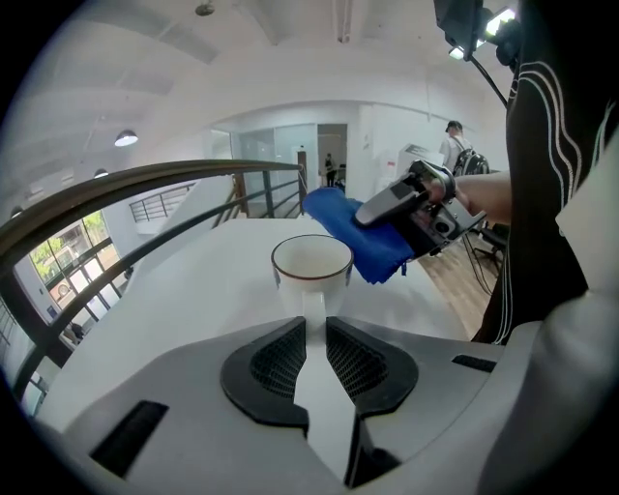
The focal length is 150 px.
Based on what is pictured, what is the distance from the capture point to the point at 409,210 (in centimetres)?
17.6

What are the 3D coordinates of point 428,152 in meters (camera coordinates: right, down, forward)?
(0.183, -0.151, 0.173)

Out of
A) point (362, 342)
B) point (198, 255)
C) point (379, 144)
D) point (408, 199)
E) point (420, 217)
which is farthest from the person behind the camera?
point (379, 144)

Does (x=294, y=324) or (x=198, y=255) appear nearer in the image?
(x=294, y=324)

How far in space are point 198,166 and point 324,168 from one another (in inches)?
177.62

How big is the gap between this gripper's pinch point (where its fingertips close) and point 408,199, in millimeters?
152

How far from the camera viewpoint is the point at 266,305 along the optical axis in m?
0.212

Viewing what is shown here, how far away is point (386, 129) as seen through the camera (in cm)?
217.0

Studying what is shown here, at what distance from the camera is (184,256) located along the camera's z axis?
322mm

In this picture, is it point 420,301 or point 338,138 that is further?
point 338,138

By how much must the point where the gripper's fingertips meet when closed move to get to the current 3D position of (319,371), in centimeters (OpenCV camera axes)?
(-0.2, 8.4, 2.2)

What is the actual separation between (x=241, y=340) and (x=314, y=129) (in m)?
4.958

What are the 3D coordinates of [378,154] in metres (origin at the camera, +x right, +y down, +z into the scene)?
(1.231, -1.775, 2.384)

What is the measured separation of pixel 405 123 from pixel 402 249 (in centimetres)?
349.5

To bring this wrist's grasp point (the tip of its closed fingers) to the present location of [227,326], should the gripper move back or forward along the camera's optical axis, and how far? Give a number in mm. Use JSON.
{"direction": "forward", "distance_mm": 63}

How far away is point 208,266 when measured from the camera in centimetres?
29.2

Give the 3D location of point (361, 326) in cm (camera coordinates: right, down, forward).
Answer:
(3.1, 5.2, 8.7)

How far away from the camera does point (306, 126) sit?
138.80 inches

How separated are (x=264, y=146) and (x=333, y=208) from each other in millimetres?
4886

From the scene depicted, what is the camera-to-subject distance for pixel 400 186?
15.5 centimetres

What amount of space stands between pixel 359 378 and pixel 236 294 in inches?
8.82

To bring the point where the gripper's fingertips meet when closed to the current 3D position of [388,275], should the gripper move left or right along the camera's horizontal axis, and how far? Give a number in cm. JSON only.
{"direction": "right", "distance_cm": 7.3}

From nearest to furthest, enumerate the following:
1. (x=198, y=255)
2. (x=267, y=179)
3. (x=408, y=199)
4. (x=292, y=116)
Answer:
(x=408, y=199), (x=198, y=255), (x=267, y=179), (x=292, y=116)

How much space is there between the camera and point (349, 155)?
367.5 cm

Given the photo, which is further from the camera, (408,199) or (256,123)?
(256,123)

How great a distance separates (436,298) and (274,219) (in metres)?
0.549

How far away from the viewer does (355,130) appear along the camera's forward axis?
333.3 cm
